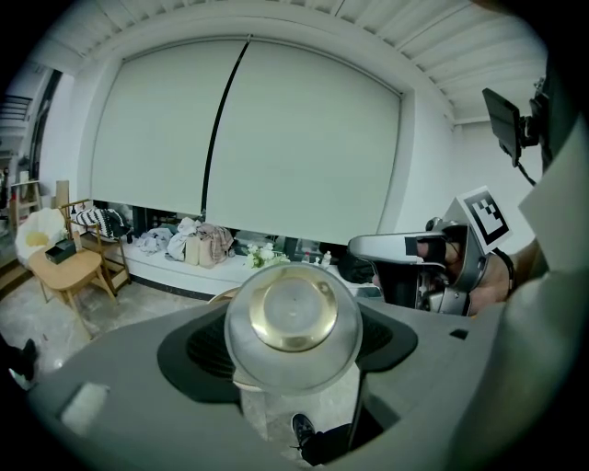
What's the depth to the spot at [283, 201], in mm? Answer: It's 1179 millimetres away.
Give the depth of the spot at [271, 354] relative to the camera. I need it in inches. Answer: 2.7 inches.
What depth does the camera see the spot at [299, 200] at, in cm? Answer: The camera is 119.7 centimetres from the spot at [299, 200].
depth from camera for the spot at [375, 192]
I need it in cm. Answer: I'd say 129.7 centimetres.
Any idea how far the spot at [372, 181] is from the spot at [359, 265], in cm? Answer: 85.1 centimetres
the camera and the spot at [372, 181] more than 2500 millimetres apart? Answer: No
